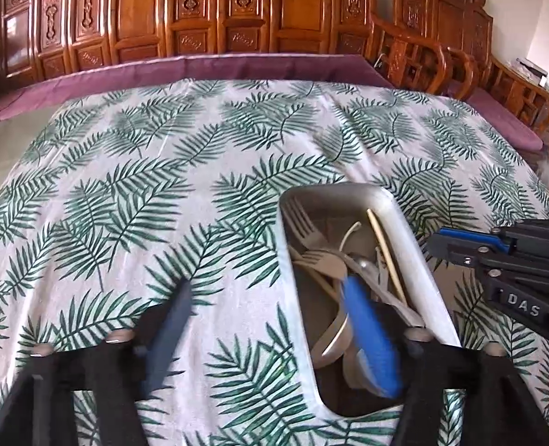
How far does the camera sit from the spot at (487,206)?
About 358 mm.

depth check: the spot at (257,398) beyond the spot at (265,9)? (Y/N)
N

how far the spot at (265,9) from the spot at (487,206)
Somewhere around 1088 mm.

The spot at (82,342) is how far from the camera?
Around 200 mm.

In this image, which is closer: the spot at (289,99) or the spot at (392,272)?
The closer one is the spot at (392,272).

